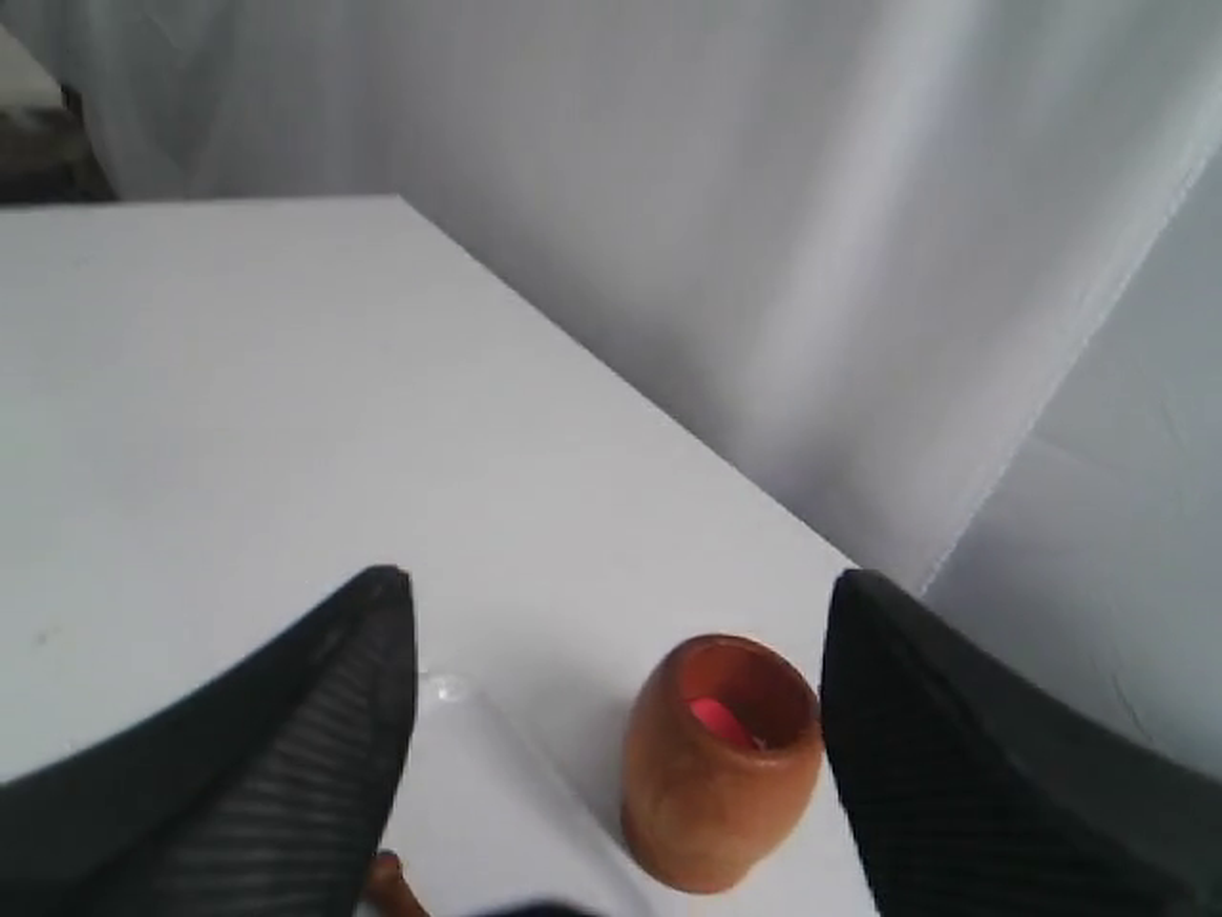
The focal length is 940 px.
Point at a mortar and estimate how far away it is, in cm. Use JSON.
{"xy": [724, 767], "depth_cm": 45.5}
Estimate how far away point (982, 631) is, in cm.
86.1
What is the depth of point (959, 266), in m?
0.793
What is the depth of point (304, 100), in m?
1.498
